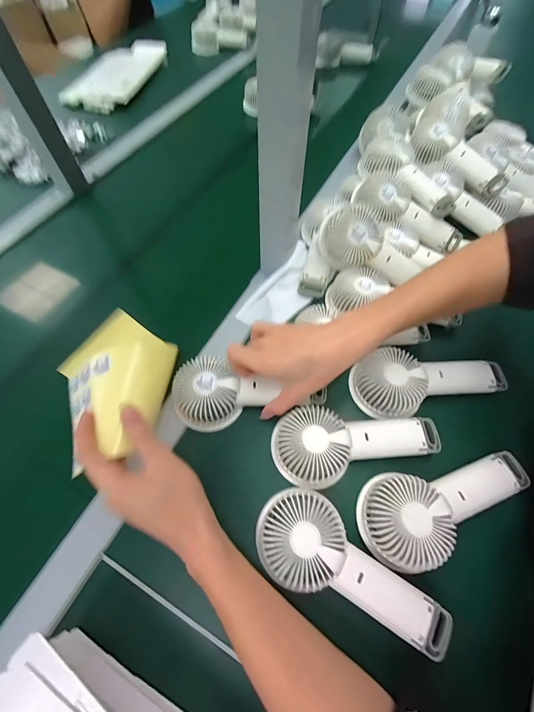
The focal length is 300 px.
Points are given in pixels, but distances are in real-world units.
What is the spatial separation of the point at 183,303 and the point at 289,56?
1.623ft

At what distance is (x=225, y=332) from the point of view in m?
0.437

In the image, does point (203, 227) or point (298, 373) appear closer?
point (298, 373)

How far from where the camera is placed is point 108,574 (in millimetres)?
299

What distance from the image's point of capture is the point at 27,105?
1.502 feet

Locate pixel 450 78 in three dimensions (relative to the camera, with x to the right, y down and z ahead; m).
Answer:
(0.379, -0.573, 0.629)

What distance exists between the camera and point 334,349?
309 mm

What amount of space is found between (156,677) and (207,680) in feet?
0.151

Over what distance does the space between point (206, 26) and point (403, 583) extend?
130.7cm

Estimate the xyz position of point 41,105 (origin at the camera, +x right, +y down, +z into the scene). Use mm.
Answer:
(-344, -383, 466)

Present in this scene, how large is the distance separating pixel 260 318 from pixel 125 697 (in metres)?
0.396

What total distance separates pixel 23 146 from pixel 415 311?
2.517 feet

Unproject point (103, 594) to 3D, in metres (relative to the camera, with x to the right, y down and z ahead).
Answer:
(-0.156, 0.227, 0.290)

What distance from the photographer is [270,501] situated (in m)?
0.327

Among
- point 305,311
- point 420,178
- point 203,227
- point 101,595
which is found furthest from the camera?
point 203,227

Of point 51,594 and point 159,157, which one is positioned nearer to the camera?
point 51,594

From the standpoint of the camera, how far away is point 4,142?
584 mm

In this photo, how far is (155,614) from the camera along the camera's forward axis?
11.29 inches

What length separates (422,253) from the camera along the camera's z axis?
1.500 ft

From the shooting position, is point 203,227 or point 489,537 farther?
point 203,227

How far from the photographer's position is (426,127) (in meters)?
0.540

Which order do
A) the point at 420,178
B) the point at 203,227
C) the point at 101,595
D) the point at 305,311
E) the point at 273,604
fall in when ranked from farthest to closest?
the point at 203,227
the point at 420,178
the point at 305,311
the point at 101,595
the point at 273,604

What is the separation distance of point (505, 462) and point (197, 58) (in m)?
1.176
